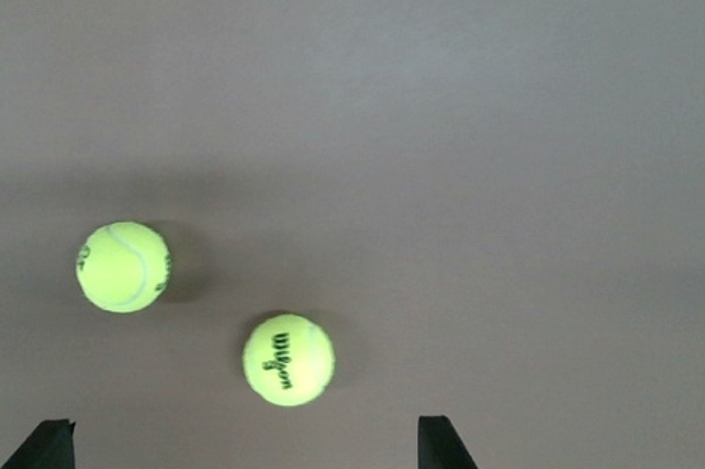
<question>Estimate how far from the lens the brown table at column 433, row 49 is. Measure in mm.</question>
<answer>435</answer>
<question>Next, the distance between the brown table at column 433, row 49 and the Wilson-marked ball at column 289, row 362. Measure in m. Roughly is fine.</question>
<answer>0.25</answer>
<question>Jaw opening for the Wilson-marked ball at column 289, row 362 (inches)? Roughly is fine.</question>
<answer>3</answer>
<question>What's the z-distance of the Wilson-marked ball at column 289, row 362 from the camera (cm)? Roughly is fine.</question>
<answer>43</answer>
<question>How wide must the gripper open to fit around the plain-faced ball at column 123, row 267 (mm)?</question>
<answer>66</answer>
